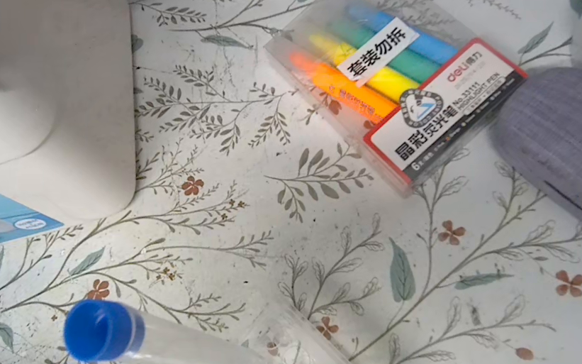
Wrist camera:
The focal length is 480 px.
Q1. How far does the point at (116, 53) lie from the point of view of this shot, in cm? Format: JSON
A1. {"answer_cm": 33.3}

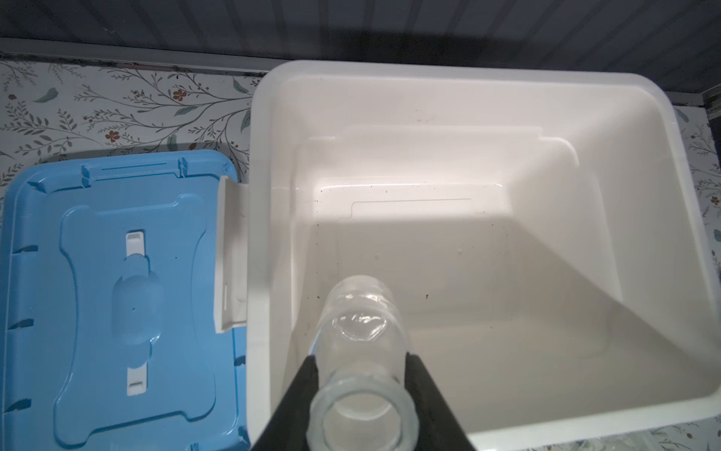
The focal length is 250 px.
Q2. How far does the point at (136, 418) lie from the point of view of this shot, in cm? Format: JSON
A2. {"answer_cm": 26.8}

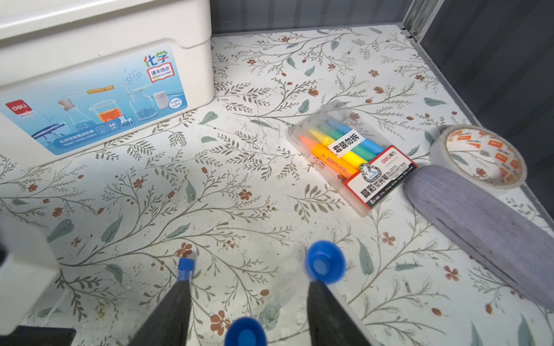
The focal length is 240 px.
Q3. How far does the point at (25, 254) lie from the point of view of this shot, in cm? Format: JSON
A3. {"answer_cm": 7.8}

